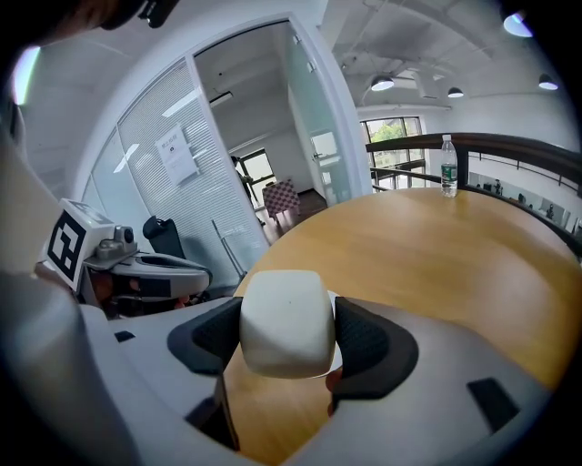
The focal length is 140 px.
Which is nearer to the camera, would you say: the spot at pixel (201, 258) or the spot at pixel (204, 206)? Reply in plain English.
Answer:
The spot at pixel (204, 206), it seems.
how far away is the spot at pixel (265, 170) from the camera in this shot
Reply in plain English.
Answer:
About 3.94 m from the camera.
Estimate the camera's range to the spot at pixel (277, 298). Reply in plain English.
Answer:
It's about 0.07 m away.
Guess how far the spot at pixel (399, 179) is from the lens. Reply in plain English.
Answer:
Looks like 3.86 m.
